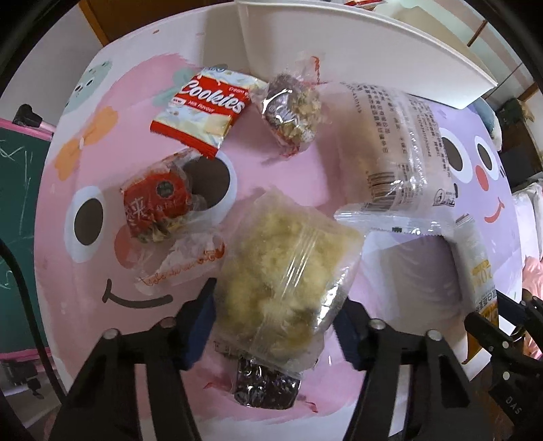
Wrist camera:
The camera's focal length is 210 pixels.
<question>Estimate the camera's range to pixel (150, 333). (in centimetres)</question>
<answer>6.6</answer>
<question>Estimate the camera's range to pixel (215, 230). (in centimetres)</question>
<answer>12.7</answer>
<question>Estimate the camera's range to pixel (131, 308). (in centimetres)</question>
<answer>11.8</answer>
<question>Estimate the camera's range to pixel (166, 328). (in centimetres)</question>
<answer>6.9</answer>
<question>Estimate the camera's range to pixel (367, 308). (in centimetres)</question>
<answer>12.1</answer>
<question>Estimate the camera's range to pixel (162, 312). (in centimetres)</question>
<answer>11.9</answer>
